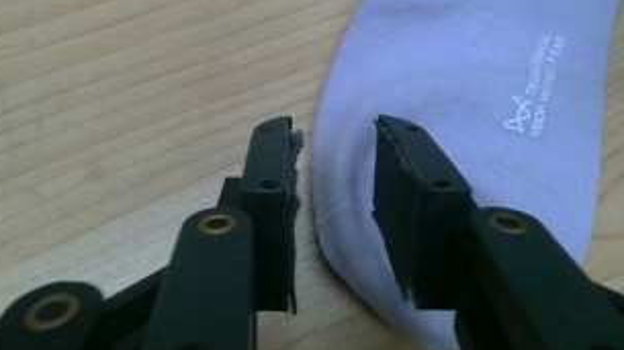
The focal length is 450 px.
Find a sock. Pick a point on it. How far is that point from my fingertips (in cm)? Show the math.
Where the fingertips would meet: at (328, 137), depth ~ 11.2 cm
Sock: at (473, 54), depth ~ 13.1 cm
Forward = object depth - fingertip depth = 13.1 - 11.2 = 1.9 cm
Right of the fingertips ~ 4.5 cm
Down from the fingertips ~ -2.4 cm
Straight-line distance = sqrt(forward**2 + right**2 + down**2) = sqrt(1.9**2 + 4.5**2 + (-2.4)**2) = 5.4 cm
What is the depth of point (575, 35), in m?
0.144
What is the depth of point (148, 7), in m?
0.151
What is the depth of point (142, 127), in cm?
13.1
